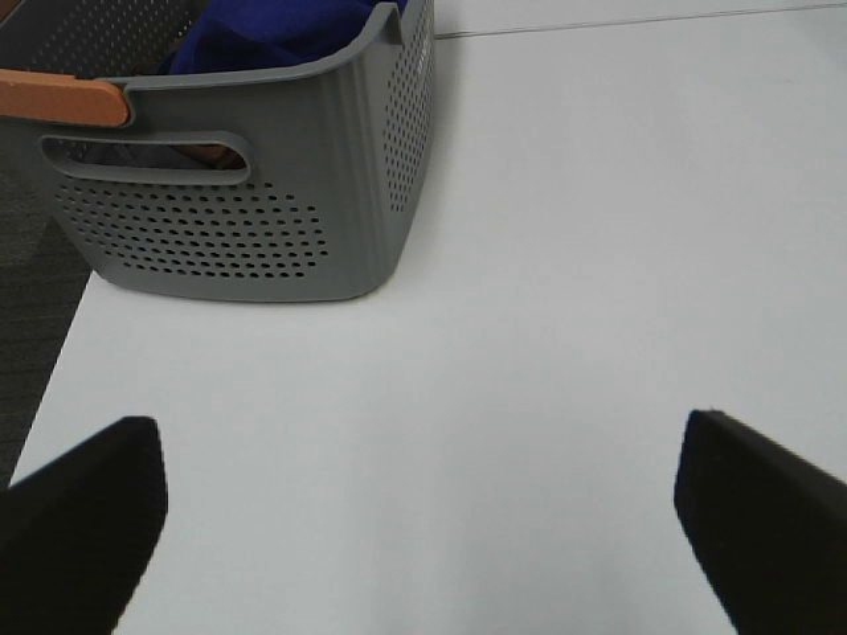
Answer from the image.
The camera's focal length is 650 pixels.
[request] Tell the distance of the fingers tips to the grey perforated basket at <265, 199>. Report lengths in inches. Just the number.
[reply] 11.3
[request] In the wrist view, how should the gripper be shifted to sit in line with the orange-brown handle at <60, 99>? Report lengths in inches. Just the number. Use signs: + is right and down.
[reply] [-6.9, -1.7]
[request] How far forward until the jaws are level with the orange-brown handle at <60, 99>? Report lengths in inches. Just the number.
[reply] 9.4
